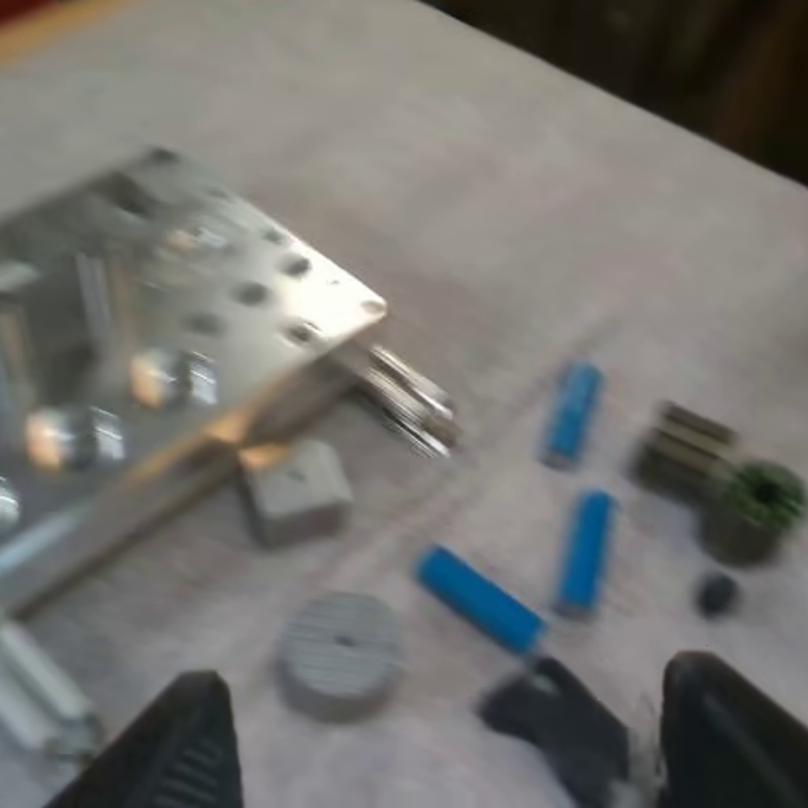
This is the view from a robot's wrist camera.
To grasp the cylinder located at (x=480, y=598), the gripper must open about 2.1 centimeters.
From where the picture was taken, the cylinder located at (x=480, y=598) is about 45.3 centimeters away.
